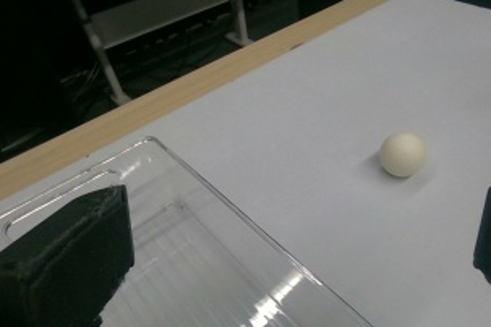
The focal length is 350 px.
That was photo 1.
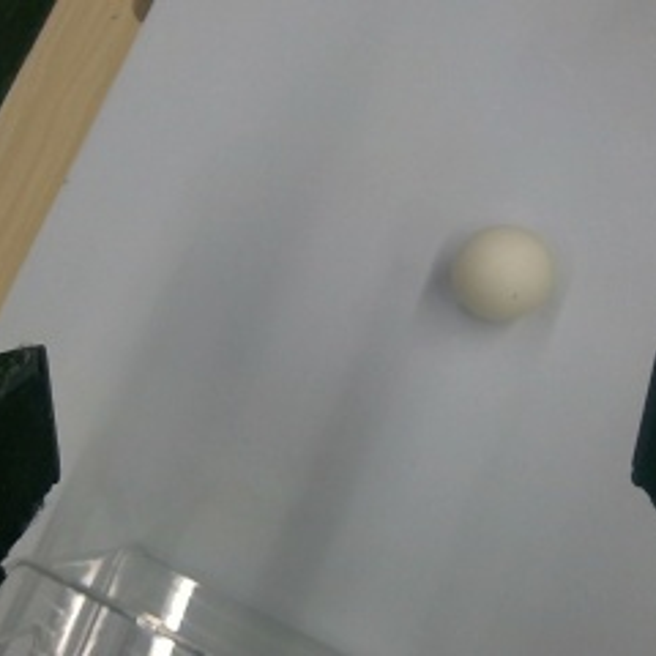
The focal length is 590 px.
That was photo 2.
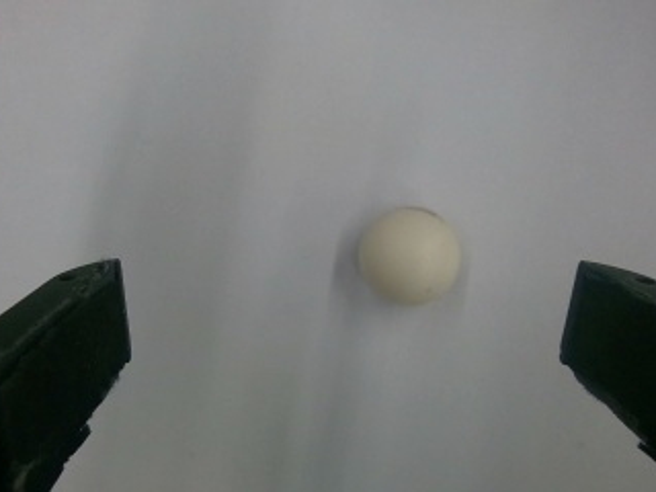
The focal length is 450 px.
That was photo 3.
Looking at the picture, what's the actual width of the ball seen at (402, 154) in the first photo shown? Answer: Approx. 4.1 cm
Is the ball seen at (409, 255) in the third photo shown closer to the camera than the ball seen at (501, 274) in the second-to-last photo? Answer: Yes
